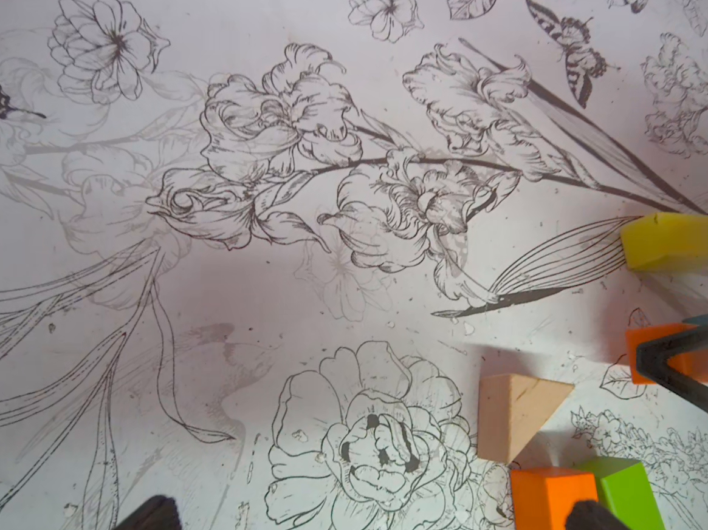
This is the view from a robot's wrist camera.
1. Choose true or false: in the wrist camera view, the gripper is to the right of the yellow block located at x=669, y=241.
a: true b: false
b
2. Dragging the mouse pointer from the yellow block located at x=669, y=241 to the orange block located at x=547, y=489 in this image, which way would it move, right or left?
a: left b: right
a
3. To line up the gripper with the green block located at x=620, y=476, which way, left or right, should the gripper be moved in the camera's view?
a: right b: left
a
